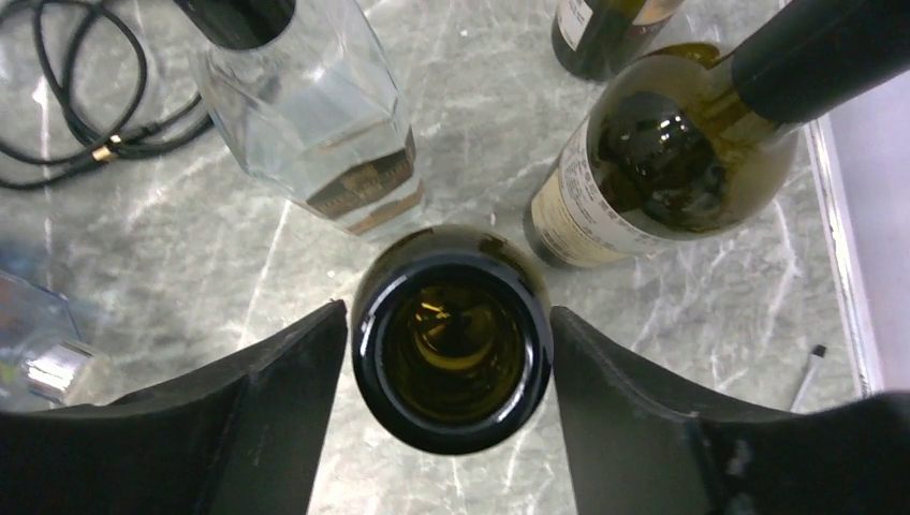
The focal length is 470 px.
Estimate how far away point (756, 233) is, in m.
0.36
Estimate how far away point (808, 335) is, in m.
0.35
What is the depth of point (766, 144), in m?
0.14
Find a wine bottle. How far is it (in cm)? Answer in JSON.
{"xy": [674, 160], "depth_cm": 15.3}
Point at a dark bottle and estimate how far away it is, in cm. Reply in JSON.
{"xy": [604, 29], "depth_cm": 30.1}
